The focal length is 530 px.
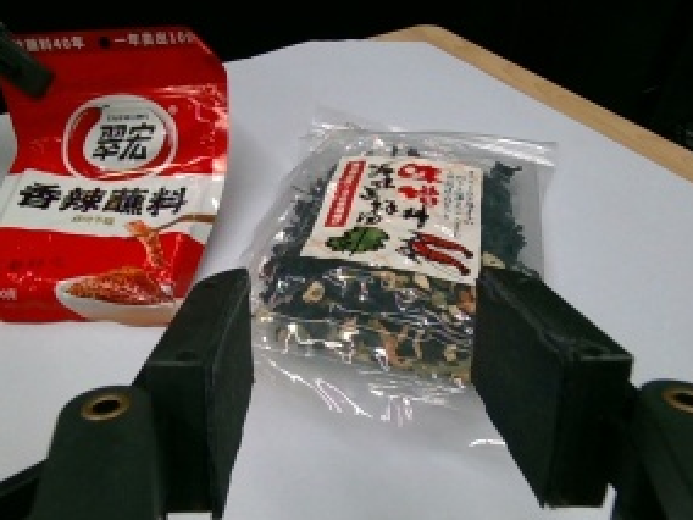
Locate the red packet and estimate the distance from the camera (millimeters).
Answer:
(101, 181), 357 millimeters

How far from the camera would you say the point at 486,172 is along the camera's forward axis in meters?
0.376

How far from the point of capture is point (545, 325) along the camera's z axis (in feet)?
0.259

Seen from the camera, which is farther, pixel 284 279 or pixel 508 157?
pixel 508 157

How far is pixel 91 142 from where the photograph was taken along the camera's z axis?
0.372m

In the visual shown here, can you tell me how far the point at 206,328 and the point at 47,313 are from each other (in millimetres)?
260

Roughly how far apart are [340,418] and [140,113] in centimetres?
26.5

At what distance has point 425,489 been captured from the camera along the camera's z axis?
231 mm

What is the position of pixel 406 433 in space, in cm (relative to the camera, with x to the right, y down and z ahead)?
(2.8, 8.2, 25.0)

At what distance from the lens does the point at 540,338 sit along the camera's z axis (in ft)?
0.256

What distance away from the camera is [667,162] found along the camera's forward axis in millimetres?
448

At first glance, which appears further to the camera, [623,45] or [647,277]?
[623,45]

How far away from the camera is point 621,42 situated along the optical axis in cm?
143.1

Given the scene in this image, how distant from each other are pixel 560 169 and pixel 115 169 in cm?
32.7

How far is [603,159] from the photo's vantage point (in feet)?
1.394

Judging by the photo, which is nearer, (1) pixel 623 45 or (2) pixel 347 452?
(2) pixel 347 452

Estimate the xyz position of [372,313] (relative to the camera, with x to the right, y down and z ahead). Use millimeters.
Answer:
(13, 28, 272)

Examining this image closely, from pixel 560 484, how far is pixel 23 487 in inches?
2.81
